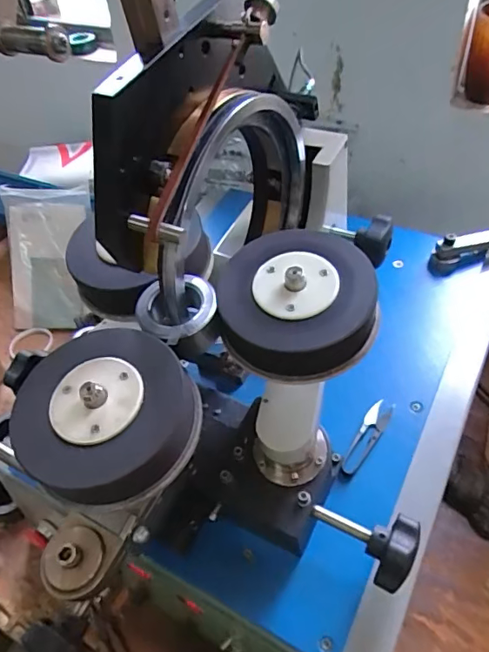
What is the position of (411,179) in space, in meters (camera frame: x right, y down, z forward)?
(0.304, -0.267, 0.914)

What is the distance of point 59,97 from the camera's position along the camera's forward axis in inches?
45.56

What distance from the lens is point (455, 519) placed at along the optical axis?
0.721m

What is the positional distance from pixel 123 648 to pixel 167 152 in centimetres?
59.7

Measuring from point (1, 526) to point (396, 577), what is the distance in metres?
0.604

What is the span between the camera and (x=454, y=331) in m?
0.652

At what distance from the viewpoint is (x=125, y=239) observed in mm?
398

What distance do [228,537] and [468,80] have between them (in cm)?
76.3

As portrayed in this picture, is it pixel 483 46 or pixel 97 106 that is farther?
pixel 483 46

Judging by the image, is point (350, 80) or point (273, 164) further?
point (350, 80)

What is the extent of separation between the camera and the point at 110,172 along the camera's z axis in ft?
1.172

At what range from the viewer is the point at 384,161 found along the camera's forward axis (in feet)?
2.963

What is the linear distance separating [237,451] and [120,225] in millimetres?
248

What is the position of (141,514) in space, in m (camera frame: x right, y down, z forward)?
(-0.087, 0.160, 0.426)

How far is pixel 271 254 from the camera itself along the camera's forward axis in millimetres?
447

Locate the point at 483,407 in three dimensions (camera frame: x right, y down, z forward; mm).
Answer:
(399, 136, 839)

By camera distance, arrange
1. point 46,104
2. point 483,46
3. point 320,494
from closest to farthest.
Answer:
point 320,494, point 483,46, point 46,104

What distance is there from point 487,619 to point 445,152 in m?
0.695

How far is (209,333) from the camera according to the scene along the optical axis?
42.6 cm

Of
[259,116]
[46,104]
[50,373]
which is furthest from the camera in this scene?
[46,104]

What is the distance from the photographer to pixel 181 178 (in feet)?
1.238

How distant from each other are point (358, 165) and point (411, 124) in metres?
0.125

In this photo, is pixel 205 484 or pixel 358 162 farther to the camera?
pixel 358 162
